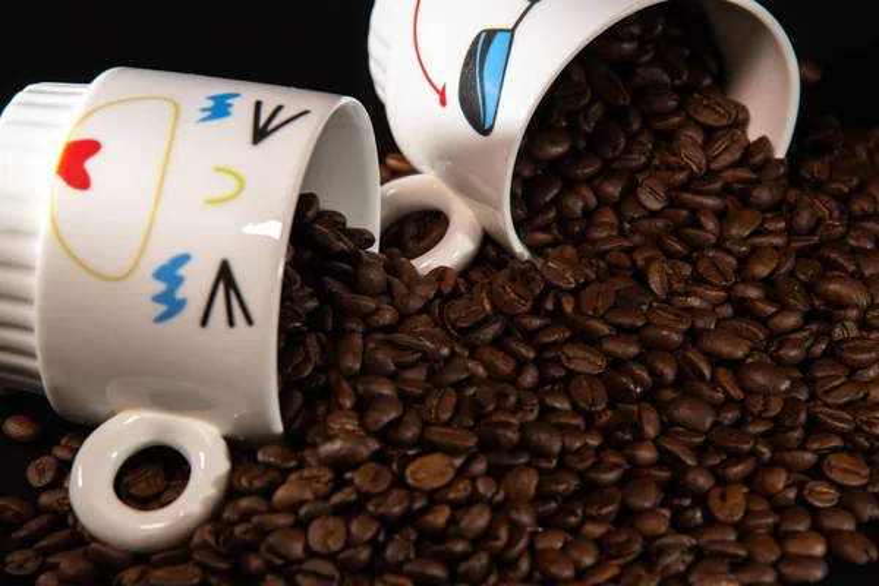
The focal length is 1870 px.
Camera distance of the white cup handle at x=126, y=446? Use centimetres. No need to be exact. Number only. 44
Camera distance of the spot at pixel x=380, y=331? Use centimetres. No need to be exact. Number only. 47
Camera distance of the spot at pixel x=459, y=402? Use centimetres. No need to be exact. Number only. 45
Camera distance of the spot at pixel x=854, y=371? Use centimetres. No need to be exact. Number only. 47
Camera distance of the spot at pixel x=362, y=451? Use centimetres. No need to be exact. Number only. 43
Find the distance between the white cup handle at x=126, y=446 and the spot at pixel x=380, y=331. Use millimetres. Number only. 70
